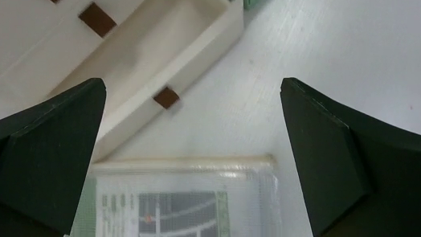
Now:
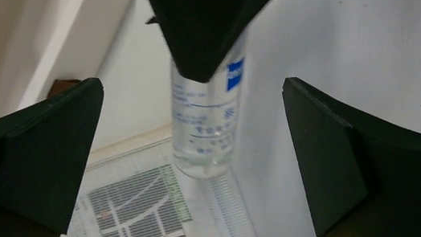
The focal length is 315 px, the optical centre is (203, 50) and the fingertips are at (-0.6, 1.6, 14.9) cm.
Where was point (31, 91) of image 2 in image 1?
[148, 89]
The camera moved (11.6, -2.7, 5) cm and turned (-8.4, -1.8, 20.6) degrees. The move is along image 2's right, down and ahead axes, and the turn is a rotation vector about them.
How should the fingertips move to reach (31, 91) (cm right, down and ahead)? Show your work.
Match in image 1: (148, 89)
Lens distortion: small
Without the rotation = (148, 89) rotated by (8.4, 1.8, -20.6) degrees = (167, 58)
Shift in x = 167 - 31 = 136 px
Pixels from centre = 167 - 203 = -36 px
Depth = (focal length × move right - pixels from centre × move ahead) / shift = (315 × 11.6 - (-36) × 5) / 136 = (3654 - (-180)) / 136 = 3834 / 136 = 28.2 cm
Right of the camera ≈ -15.6 cm
Down from the camera ≈ 3.8 cm
Offset = (right, down, depth) - fingertips = (-15.6, 3.8, 28.2) - (-0.6, 1.6, 14.9) = (-15.0, 2.2, 13.3) cm
Between the fingers? no
